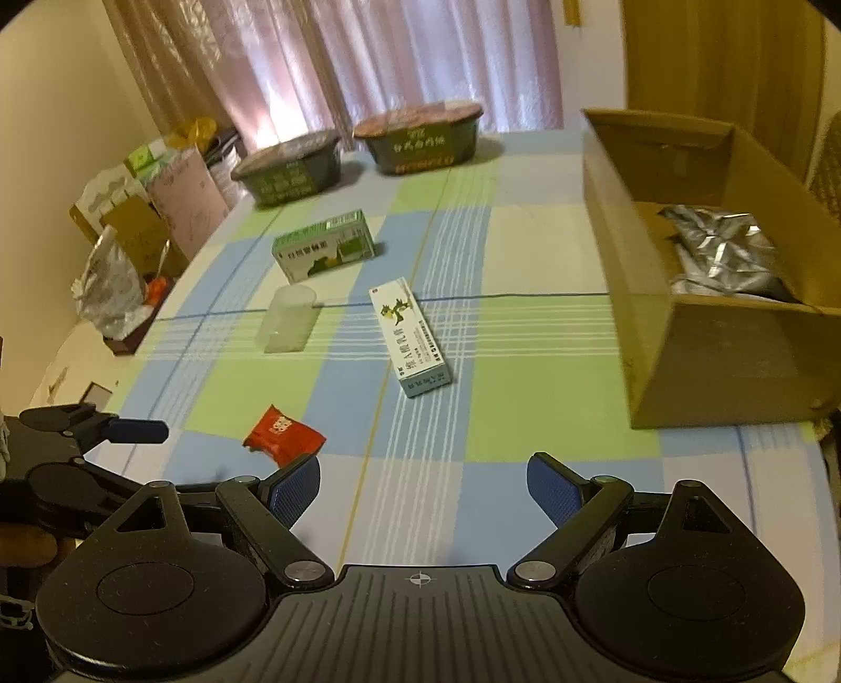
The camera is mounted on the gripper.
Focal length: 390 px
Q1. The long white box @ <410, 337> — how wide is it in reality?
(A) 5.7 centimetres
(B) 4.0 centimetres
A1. B

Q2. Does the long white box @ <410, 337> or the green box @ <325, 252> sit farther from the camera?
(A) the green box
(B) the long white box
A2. A

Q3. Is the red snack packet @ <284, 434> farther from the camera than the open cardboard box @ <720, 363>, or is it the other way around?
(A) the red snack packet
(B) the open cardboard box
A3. A

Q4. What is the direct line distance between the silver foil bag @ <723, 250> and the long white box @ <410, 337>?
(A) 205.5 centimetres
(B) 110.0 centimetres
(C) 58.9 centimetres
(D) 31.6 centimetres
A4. D

